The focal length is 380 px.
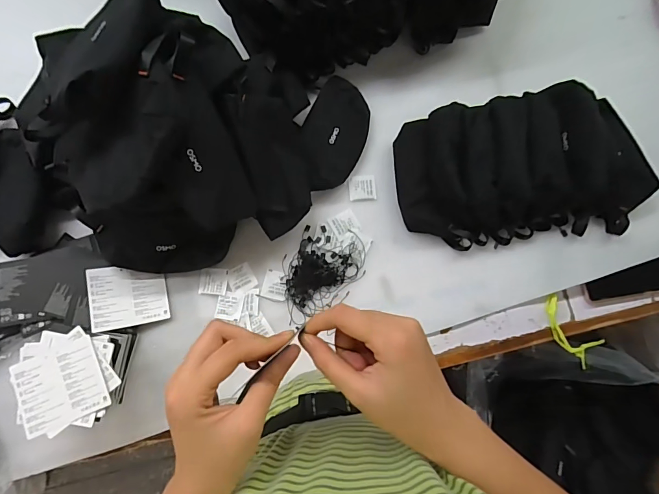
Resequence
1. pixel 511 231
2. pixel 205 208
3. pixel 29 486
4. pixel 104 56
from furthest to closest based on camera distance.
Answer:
pixel 29 486, pixel 511 231, pixel 205 208, pixel 104 56

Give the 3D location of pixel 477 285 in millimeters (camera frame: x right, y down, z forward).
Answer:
(231, 60, 593)

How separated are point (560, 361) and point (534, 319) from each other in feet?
0.440

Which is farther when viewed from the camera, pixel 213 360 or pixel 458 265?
pixel 458 265

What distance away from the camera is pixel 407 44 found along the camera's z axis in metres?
0.641

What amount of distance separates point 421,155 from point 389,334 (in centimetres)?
39.2

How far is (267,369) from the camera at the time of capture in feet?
0.862

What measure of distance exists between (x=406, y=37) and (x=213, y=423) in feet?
2.104

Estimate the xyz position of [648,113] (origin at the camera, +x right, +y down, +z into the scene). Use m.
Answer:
(0.517, -0.216, 0.616)

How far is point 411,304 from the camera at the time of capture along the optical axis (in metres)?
0.586

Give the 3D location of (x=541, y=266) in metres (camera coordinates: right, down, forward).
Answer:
(0.325, 0.029, 0.585)

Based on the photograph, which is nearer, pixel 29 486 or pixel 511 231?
pixel 511 231

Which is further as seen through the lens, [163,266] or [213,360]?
[163,266]

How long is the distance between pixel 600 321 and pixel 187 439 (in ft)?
2.007

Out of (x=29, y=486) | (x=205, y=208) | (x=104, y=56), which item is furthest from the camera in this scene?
(x=29, y=486)

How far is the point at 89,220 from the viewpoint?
1.720ft

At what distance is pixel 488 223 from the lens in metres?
0.568

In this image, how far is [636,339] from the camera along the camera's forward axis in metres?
0.621

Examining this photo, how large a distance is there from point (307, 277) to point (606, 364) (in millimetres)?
474

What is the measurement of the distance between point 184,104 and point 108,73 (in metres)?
0.075

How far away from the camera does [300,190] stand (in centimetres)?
53.5

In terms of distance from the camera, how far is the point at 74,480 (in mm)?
1196

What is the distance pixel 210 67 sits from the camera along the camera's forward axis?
1.445 feet
